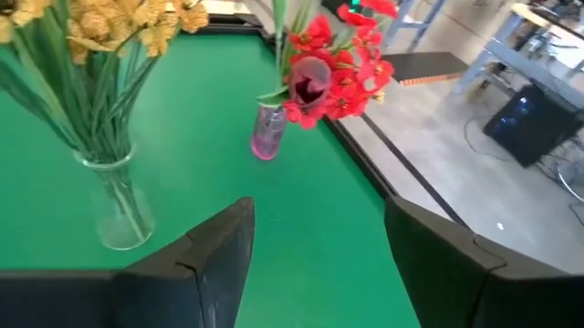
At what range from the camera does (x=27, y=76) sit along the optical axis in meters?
0.167

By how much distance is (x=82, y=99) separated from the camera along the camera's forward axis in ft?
0.637

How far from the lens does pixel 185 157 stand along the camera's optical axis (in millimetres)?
441

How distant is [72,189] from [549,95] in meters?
2.835

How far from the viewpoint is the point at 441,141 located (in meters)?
2.221

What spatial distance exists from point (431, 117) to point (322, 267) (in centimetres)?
235.5

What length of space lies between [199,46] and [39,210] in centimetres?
44.4

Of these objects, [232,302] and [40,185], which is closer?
[232,302]

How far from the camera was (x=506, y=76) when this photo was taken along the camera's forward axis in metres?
2.710

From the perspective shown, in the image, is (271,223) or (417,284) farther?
(271,223)

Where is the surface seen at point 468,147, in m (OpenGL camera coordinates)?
(1.375, 0.111, -2.269)

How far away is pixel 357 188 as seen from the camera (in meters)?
0.493

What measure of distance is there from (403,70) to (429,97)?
0.405 m

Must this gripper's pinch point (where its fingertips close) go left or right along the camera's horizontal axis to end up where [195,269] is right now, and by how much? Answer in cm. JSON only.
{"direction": "left", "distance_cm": 2.9}

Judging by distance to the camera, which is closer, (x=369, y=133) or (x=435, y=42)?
(x=369, y=133)

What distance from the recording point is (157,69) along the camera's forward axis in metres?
0.557

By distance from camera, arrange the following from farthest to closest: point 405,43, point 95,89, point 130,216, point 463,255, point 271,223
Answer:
point 405,43
point 271,223
point 130,216
point 95,89
point 463,255

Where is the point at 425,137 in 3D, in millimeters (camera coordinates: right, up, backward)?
(1009, 183, -2202)

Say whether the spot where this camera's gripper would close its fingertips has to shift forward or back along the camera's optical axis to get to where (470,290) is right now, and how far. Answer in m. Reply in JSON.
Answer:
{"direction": "back", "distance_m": 0.046}

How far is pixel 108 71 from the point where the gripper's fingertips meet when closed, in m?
0.174

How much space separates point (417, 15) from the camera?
3565 mm

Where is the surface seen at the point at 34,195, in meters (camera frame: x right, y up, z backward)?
(-0.303, -0.040, -0.345)

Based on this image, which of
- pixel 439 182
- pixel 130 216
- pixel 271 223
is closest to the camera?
pixel 130 216

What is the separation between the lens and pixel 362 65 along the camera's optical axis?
0.261 m

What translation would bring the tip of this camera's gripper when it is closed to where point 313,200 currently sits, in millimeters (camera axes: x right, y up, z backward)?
(24, -42, -342)

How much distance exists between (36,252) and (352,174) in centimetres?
43.2

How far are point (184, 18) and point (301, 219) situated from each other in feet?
0.988
